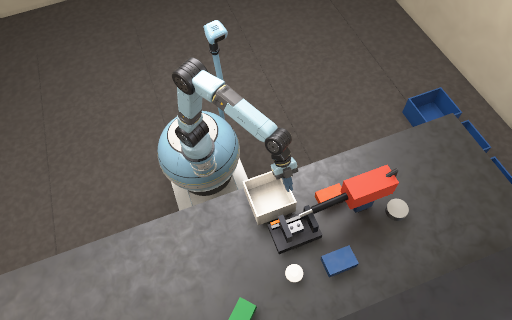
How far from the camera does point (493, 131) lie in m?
3.048

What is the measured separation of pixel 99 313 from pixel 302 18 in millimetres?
3243

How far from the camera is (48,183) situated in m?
3.035

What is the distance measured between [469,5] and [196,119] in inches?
100.63

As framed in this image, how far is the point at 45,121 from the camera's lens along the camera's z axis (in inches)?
132.31

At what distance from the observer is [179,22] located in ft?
12.892

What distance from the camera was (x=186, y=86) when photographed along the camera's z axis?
4.882 feet

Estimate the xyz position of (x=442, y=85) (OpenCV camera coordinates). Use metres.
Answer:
(1.624, -0.649, 3.315)

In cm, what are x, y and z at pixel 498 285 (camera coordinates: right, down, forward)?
(98.3, 50.9, 154.3)

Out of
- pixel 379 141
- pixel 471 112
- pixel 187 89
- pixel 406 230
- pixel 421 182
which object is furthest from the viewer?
pixel 471 112

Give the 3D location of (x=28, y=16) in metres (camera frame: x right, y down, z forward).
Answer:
(-2.461, -1.552, 4.117)

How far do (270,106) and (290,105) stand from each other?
0.173m

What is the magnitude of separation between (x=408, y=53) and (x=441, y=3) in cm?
47.8

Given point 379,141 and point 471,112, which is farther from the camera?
point 471,112

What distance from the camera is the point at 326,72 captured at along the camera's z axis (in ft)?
11.376

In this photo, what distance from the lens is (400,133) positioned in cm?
208.3

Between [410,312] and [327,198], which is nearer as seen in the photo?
[410,312]

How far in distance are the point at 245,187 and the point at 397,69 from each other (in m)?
2.282

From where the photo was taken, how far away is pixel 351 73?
3.444 metres

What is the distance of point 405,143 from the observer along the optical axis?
204.8cm

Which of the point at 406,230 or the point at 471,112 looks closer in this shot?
the point at 406,230

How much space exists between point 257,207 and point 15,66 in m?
3.215

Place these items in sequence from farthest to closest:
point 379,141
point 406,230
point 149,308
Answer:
point 379,141 → point 406,230 → point 149,308
